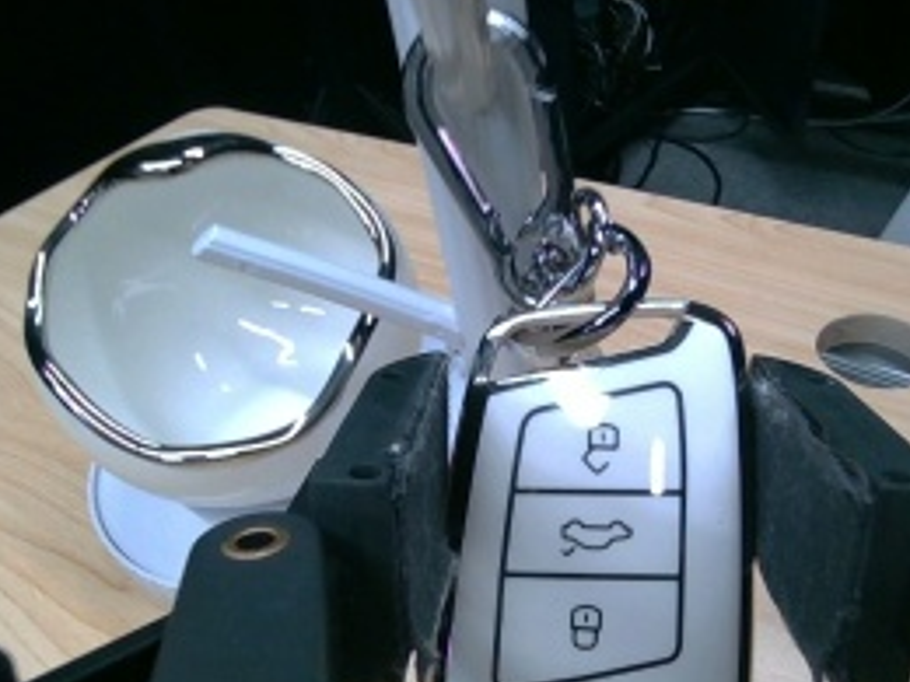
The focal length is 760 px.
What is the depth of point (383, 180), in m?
0.499
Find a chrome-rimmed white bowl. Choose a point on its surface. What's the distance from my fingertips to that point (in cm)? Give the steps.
Where the fingertips would meet: at (594, 435), depth ≈ 11.2 cm
Chrome-rimmed white bowl: at (204, 365), depth ≈ 30.6 cm
Ahead = object depth − fingertip depth = 30.6 − 11.2 = 19.4 cm
Right of the fingertips ≈ -14.2 cm
Down from the fingertips ≈ -1.7 cm
Total distance = √(ahead² + right² + down²) = √(19.4² + (-14.2)² + (-1.7)²) = 24.1 cm
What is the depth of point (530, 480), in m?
0.095
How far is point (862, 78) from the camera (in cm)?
193.9
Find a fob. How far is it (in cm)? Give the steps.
Location: (593, 676)
Edge pixels: (460, 553), (747, 559)
Size in the image = √((747 − 460)² + (559 − 553)²) = 287 px
Actual size ≈ 3.4 cm
Distance = focal length × actual size ÷ size in the image = 760 × 3.4 ÷ 287 = 9.0 cm
